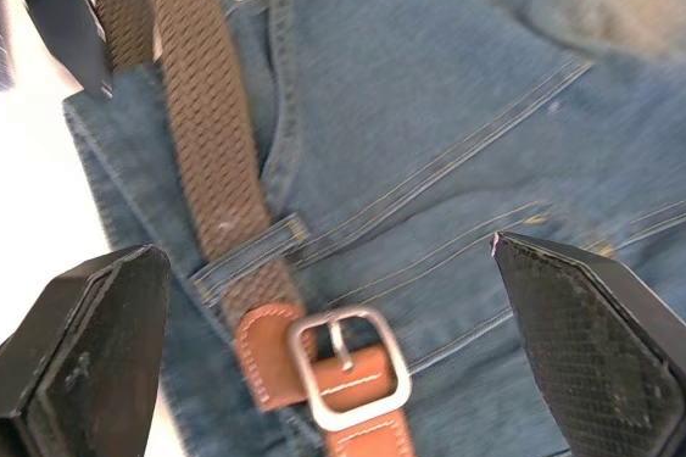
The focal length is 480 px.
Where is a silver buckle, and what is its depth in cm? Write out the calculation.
Position in the image: (332, 421)
Opposite edges: (332, 311), (369, 420)
Size in pixels = √((369 − 332)² + (420 − 311)²) = 115 px
Real size ≈ 3.6 cm
Depth = focal length × real size ÷ size in pixels = 480 × 3.6 ÷ 115 = 15.0 cm
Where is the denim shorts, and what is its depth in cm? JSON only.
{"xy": [457, 85], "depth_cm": 23.6}
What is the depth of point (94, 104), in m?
0.197
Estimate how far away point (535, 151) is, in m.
0.228
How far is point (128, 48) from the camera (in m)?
0.201
